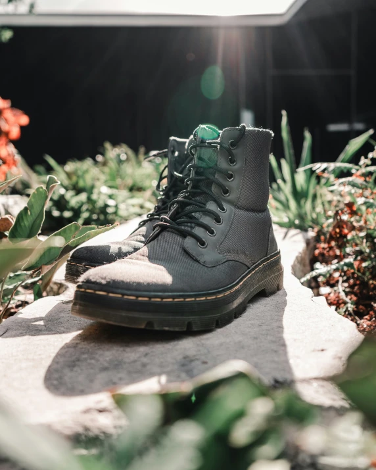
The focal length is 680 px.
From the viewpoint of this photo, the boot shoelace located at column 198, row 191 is 80.7 centimetres away.
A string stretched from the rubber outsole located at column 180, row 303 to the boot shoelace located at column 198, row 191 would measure 17.5 centimetres.
